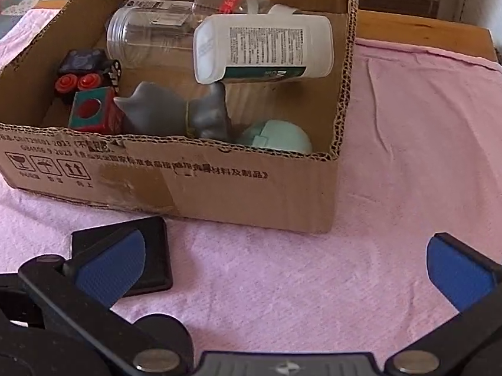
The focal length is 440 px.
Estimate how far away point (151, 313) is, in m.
0.238
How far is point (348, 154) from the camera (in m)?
0.320
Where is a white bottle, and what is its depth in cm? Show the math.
Pixel: (258, 48)
Edges: (261, 15), (265, 80)
Span in pixels = √((265 − 261)² + (80 − 15)²) = 65 px
Physical span ≈ 4.3 cm
Distance from the camera = focal length × physical span / span in pixels = 440 × 4.3 / 65 = 29.1 cm
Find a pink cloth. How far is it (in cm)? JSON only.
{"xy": [435, 154], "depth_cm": 31.5}
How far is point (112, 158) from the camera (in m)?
0.239
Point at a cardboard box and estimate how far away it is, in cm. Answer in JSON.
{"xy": [274, 197], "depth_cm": 24.2}
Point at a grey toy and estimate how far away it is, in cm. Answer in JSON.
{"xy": [153, 109], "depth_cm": 26.7}
